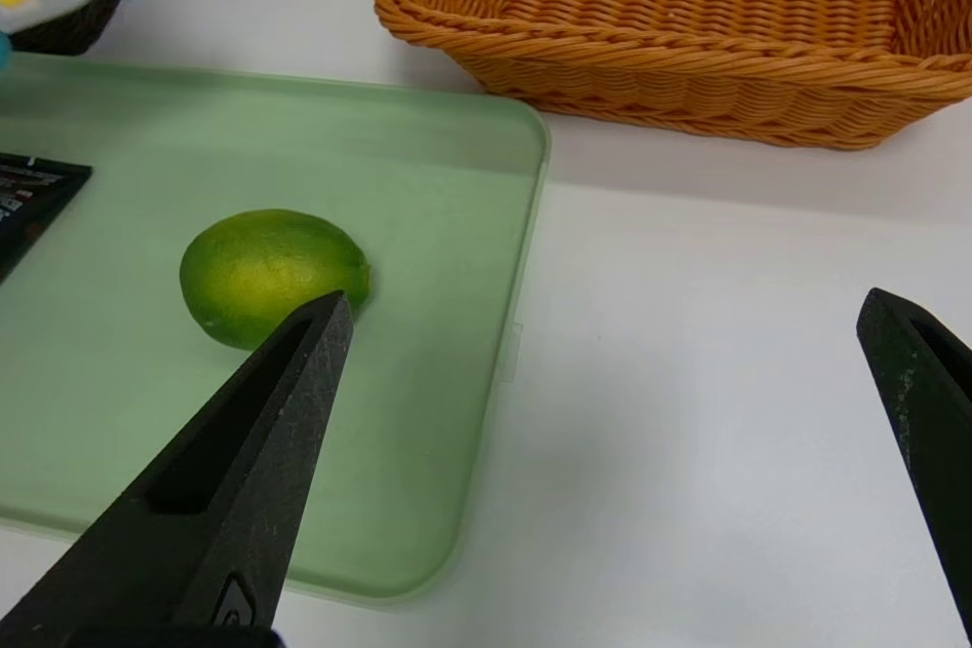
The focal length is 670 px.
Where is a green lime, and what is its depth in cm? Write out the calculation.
Position in the image: (273, 257)
Edge pixels: (186, 303), (353, 241)
Size in pixels = √((353 - 186)² + (303 - 241)²) = 178 px
Actual size ≈ 7.7 cm
Depth = focal length · actual size / size in pixels = 670 · 7.7 / 178 = 29.0 cm
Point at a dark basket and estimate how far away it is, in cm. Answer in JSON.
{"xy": [63, 36], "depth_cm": 41.1}
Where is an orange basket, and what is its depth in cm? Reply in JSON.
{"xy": [779, 54], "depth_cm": 27.6}
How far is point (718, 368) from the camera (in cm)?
31.6
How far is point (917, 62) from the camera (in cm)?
26.9
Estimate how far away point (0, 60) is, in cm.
26.7
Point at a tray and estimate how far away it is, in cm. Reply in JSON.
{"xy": [31, 416], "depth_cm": 33.1}
